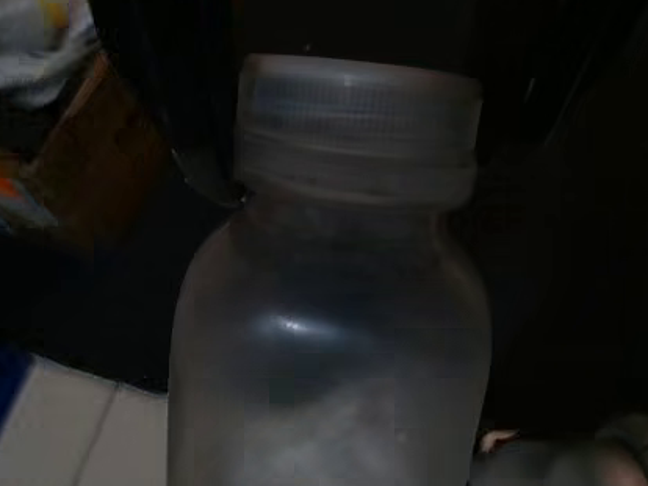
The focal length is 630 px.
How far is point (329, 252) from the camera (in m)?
0.09
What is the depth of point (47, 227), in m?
0.51
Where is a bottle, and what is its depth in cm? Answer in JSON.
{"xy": [331, 358], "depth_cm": 9.1}
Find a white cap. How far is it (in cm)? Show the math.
Position in the image: (354, 132)
Endpoints: (238, 121), (474, 142)
Span in pixels = sqrt((474 - 238)^2 + (142 - 121)^2) = 237 px
True span ≈ 3.2 cm
Distance = focal length * true span / span in pixels = 630 * 3.2 / 237 = 8.5 cm
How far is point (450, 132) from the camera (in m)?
0.08
